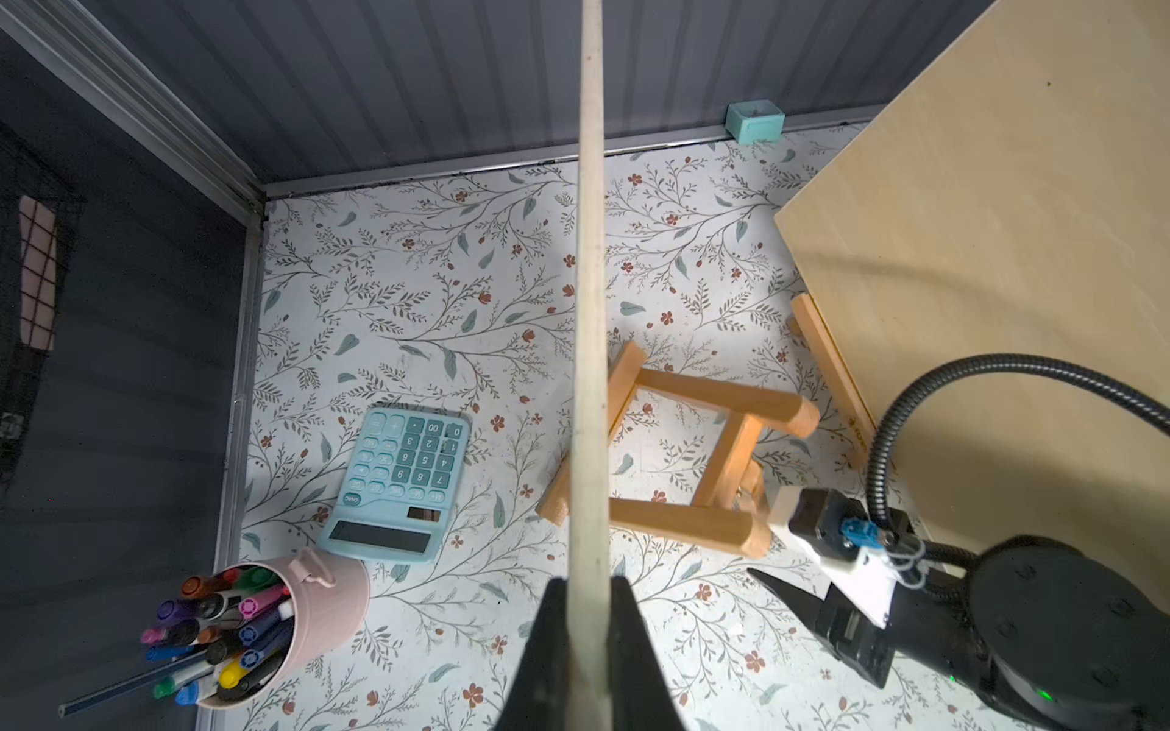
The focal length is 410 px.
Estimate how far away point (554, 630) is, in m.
0.076
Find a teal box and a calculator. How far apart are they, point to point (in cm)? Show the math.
Teal box: at (753, 123), depth ~ 54.1 cm
Calculator: at (396, 501), depth ~ 42.7 cm
Offset in the image plane ~ 60.1 cm
Depth offset = 54.1 - 42.7 = 11.4 cm
Distance = sqrt(offset in the image plane**2 + depth offset**2) = sqrt(60.1**2 + 11.4**2) = 61.2 cm
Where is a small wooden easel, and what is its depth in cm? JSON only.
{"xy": [704, 524], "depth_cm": 24.9}
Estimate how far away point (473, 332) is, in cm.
50.2
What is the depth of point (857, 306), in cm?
40.9
